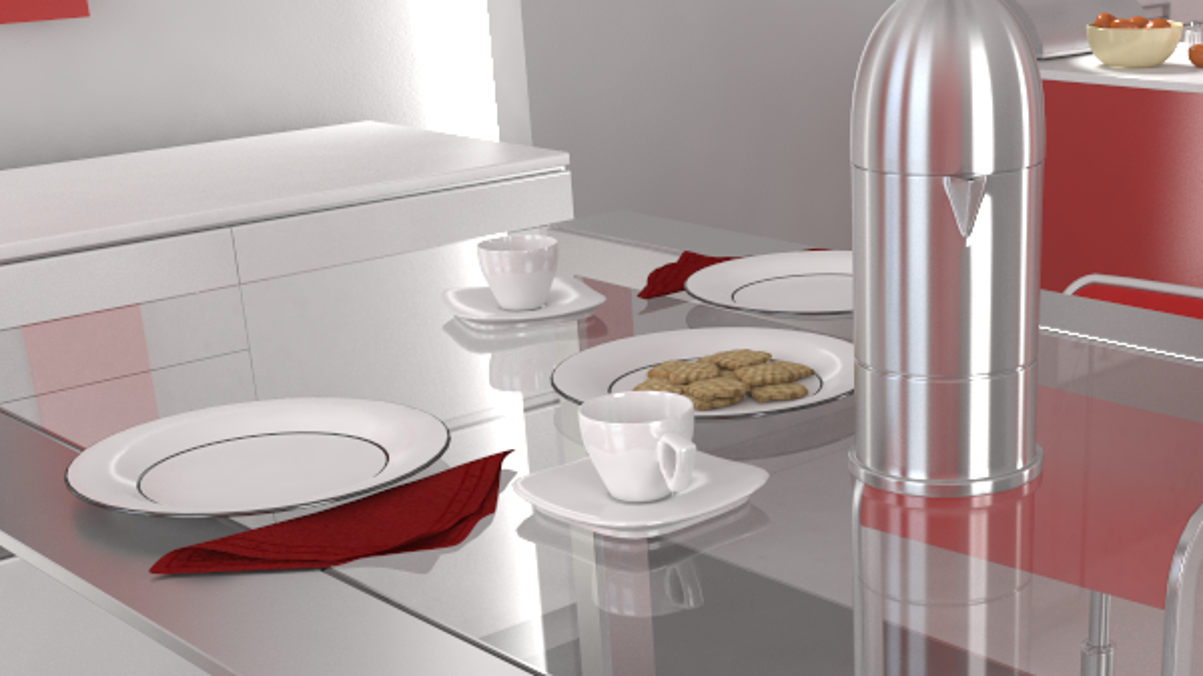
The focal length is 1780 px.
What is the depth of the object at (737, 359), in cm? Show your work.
Edge pixels: (710, 361), (769, 353)
Real size ≈ 4.0 cm
Size in the image = √((769 − 710)² + (361 − 353)²) = 60 px
Distance from the camera = focal length × real size ÷ size in the image = 1780 × 4.0 ÷ 60 = 118.7 cm
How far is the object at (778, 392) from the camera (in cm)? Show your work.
Edge pixels: (750, 395), (808, 388)
Real size ≈ 3.8 cm
Size in the image = √((808 − 750)² + (395 − 388)²) = 58 px
Distance from the camera = focal length × real size ÷ size in the image = 1780 × 3.8 ÷ 58 = 116.6 cm
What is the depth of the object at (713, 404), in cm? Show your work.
Edge pixels: (690, 400), (743, 400)
Real size ≈ 3.4 cm
Size in the image = 743 − 690 = 53 px
Distance from the camera = focal length × real size ÷ size in the image = 1780 × 3.4 ÷ 53 = 114.2 cm
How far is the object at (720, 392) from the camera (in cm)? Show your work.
Edge pixels: (683, 394), (746, 386)
Real size ≈ 4.1 cm
Size in the image = √((746 − 683)² + (394 − 386)²) = 64 px
Distance from the camera = focal length × real size ÷ size in the image = 1780 × 4.1 ÷ 64 = 114.0 cm
